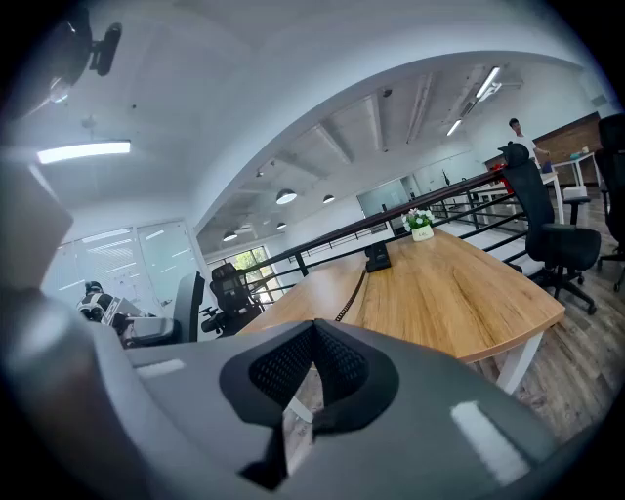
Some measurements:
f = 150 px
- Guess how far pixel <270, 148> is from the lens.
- Roughly 149 centimeters from the viewpoint.
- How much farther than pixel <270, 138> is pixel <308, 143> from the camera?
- Looks like 219 centimeters.
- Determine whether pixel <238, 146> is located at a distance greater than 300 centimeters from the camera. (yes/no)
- No
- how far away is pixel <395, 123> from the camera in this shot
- It's about 321 centimeters away.
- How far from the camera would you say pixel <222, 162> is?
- It's about 185 centimeters away.
